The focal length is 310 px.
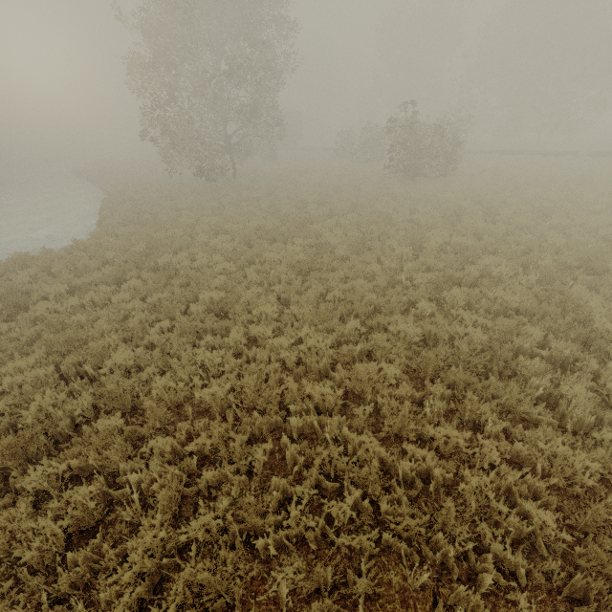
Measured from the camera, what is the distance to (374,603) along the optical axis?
322 cm

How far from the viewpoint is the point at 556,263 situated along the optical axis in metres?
8.73

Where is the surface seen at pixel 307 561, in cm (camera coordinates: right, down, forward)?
(2, 298, 357)

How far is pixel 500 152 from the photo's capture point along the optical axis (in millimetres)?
26719

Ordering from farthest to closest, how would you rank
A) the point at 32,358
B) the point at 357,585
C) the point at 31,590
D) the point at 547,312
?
1. the point at 547,312
2. the point at 32,358
3. the point at 31,590
4. the point at 357,585

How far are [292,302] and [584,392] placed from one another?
236 inches

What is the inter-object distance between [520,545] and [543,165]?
81.0 feet

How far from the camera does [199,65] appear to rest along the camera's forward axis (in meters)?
18.2

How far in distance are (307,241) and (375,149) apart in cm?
2298

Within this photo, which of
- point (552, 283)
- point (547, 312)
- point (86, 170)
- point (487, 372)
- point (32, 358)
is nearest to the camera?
point (487, 372)

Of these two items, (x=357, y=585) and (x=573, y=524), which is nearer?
(x=357, y=585)

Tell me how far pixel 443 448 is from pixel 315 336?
313 cm

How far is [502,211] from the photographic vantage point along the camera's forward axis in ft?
43.7

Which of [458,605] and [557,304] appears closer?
[458,605]

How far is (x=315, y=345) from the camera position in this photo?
21.9 feet

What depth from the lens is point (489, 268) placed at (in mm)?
8547

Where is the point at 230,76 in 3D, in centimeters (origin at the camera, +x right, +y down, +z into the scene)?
(-427, -1309, 1742)

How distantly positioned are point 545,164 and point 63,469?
101ft

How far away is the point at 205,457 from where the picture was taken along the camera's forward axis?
4777 mm

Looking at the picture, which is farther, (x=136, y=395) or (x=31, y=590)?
(x=136, y=395)
